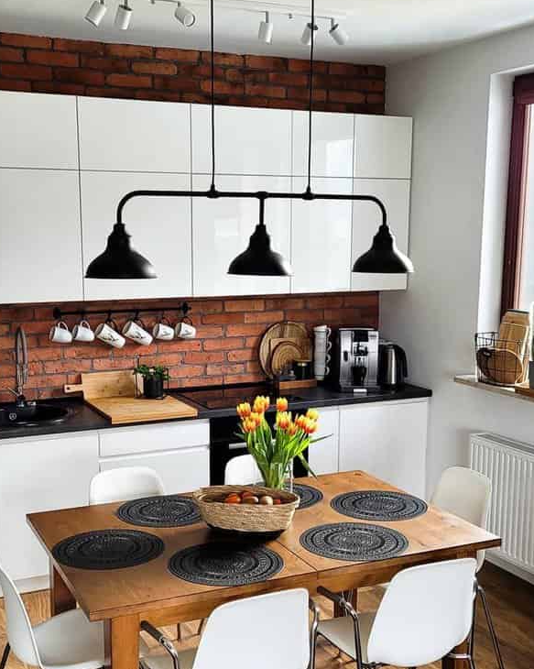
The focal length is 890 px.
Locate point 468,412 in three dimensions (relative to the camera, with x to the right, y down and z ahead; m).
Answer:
(1.13, 0.44, 4.95)

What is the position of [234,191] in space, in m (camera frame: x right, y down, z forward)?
(-0.17, -0.75, 4.78)

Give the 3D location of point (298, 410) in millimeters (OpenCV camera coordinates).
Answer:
(169, 412, 4799)

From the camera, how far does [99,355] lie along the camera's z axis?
4.91m

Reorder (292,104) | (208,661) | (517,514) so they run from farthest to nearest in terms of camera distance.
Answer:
1. (292,104)
2. (517,514)
3. (208,661)

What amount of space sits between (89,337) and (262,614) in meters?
2.60

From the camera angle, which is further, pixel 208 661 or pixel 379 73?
pixel 379 73

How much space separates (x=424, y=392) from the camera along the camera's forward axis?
5.21 metres

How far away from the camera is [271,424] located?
4911mm

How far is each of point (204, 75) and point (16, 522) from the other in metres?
2.62

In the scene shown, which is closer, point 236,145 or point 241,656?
point 241,656

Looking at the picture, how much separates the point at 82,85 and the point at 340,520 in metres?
2.76

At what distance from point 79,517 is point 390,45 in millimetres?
3036

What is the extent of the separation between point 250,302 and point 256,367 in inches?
15.8

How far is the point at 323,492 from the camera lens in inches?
142

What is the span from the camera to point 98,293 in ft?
14.8

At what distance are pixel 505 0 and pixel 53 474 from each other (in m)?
2.95

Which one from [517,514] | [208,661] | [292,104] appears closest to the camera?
[208,661]

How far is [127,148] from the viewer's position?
14.8 ft

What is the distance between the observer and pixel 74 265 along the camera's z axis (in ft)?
14.6

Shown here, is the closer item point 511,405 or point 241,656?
point 241,656

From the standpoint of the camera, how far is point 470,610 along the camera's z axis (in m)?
2.87

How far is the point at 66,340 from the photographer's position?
467 centimetres
